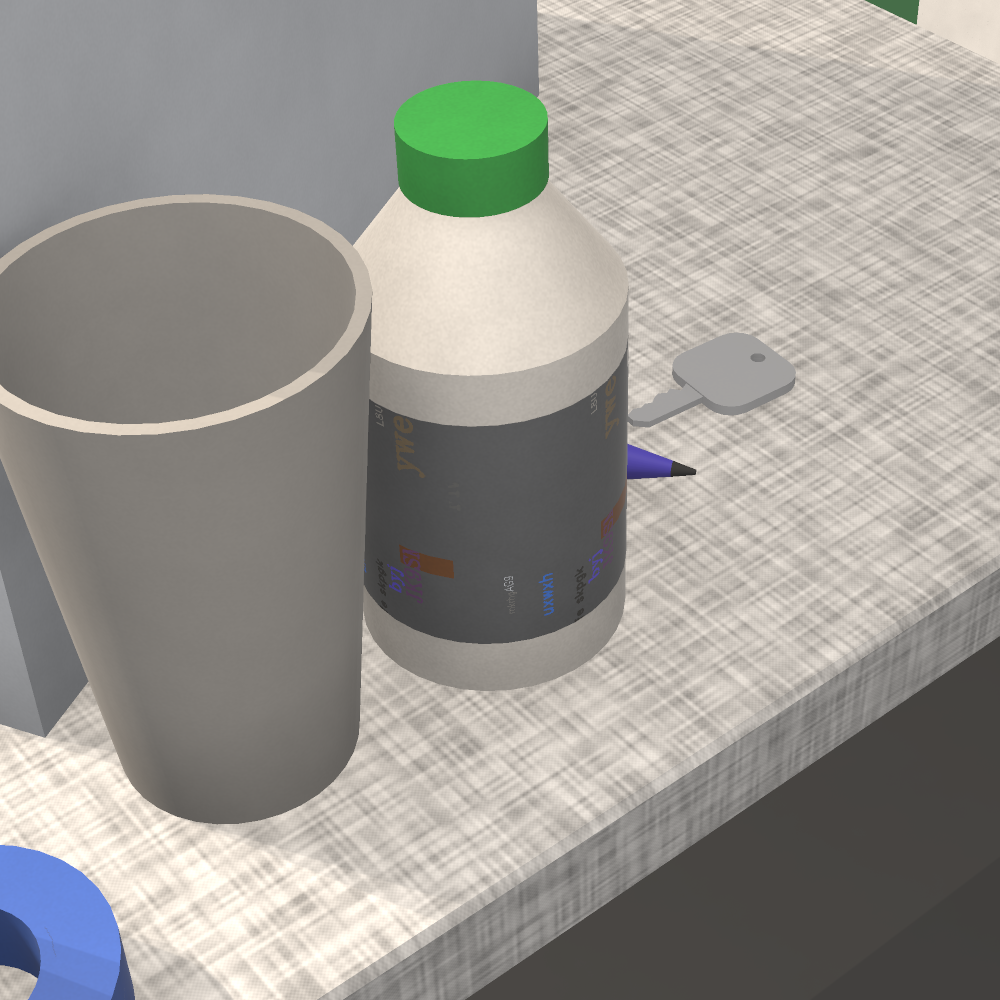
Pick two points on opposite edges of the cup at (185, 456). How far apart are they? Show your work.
Physical span: about 13.0 cm
Edges: (185, 818), (186, 195)
Apparent span = sqrt((186 - 185)^2 + (818 - 195)^2) = 623 px
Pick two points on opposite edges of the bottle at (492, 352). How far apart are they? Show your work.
Physical span: about 13.5 cm
Edges: (485, 81), (502, 689)
Apparent span = sqrt((502 - 485)^2 + (689 - 81)^2) = 608 px
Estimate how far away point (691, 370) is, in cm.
53.2
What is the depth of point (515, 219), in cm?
39.0
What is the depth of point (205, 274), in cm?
40.3
